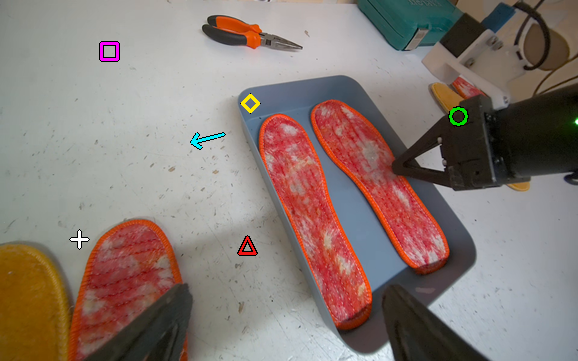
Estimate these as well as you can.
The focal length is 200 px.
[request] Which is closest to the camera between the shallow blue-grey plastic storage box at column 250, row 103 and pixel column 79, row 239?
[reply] pixel column 79, row 239
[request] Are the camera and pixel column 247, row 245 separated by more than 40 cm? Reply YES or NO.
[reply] NO
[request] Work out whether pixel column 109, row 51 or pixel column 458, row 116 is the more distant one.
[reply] pixel column 109, row 51
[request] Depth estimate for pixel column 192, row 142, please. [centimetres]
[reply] about 24.0 cm
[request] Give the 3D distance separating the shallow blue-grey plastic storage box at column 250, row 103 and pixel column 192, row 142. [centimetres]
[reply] about 8.4 cm
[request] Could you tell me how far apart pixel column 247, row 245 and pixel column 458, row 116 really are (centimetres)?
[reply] about 23.0 cm
